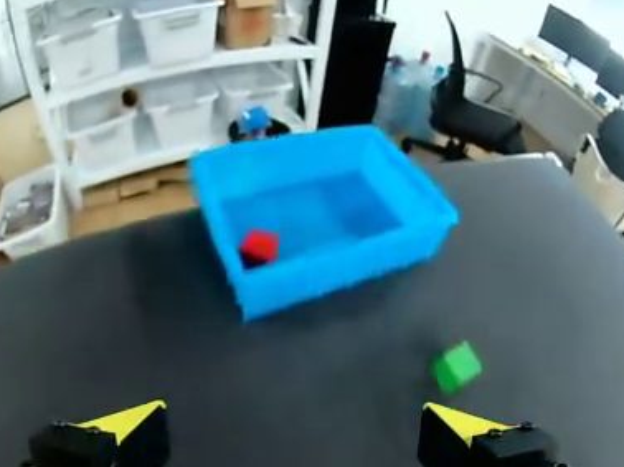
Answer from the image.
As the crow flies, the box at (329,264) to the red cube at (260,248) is three inches.
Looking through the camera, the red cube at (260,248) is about thirteen inches away.
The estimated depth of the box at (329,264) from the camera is eleven inches.
